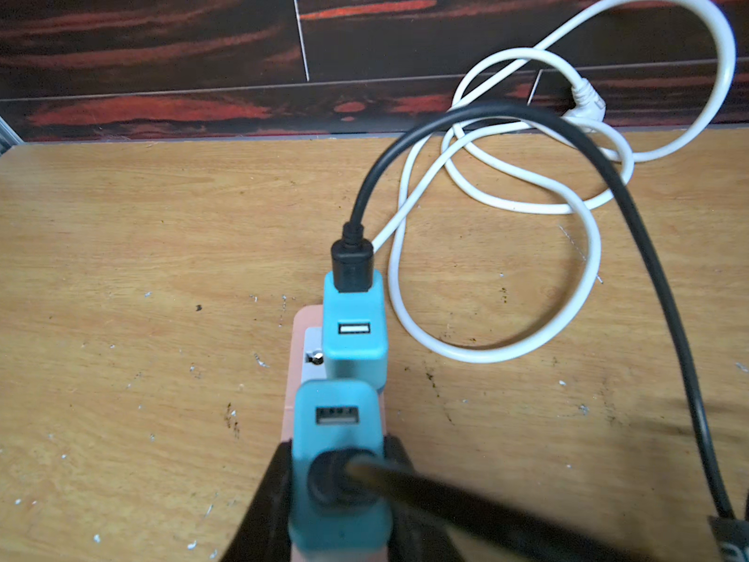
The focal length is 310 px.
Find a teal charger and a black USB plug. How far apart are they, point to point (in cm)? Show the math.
Teal charger: at (335, 404), depth ≈ 8.2 cm
Black USB plug: at (353, 265), depth ≈ 11.2 cm
Difference across the image ≈ 3.6 cm
Depth difference = 11.2 - 8.2 = 3.0 cm
Distance = √(difference across the image² + depth difference²) = √(3.6² + 3.0²) = 4.7 cm
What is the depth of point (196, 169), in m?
0.335
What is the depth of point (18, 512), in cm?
16.8
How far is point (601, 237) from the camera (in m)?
0.224
